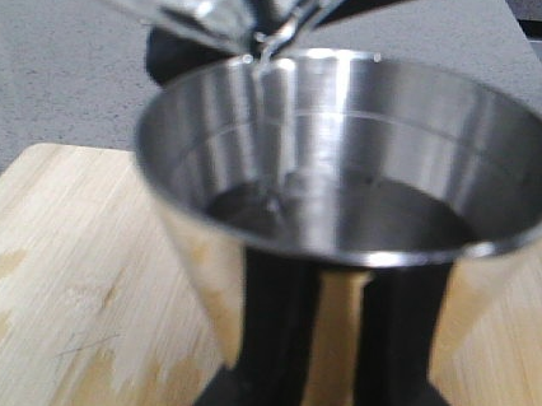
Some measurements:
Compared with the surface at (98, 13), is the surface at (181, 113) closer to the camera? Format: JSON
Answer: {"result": true}
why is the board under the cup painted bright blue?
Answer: It isn't blue, it's pale wood.
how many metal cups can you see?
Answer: There is one metal cup.
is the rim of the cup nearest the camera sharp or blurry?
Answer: It's blurry, since the near rim is out of focus.
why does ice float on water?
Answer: Ice is less dense than liquid water because its molecules spread out as it freezes.
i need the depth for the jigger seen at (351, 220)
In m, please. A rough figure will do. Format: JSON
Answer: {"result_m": 0.09}
